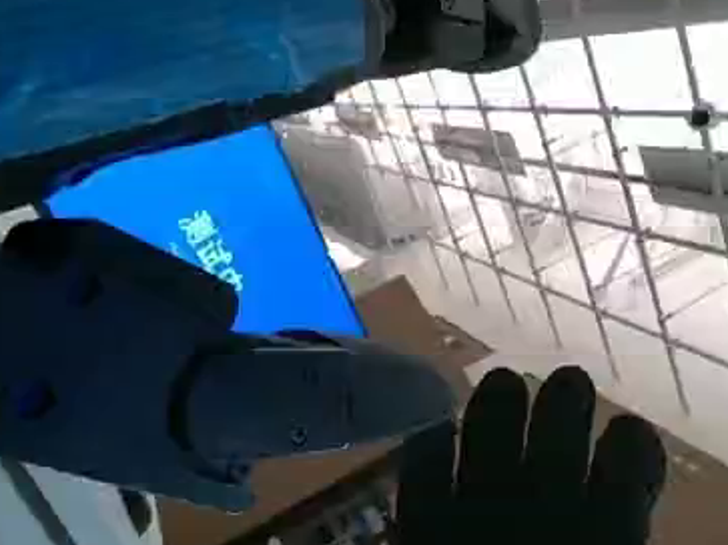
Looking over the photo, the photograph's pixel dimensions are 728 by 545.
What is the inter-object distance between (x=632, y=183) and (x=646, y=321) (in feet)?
2.455

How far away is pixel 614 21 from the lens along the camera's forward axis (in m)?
3.560

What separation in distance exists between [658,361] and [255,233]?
3.393 meters

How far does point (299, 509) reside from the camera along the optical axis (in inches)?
138.30

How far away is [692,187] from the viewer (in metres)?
3.759

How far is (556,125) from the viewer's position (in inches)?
179.91

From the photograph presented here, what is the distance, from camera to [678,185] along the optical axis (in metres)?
3.835

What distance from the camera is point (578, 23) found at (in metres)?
3.799

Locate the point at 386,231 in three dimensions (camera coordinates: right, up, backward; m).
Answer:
(0.171, 0.310, -6.028)

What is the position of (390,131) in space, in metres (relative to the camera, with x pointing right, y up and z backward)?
(0.196, 1.044, -5.864)

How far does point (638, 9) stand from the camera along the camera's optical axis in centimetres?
338.5

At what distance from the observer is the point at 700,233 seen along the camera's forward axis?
3.927m

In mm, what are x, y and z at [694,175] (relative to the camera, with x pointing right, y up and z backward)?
(1573, 462, -3701)

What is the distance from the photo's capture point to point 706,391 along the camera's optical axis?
3736 millimetres
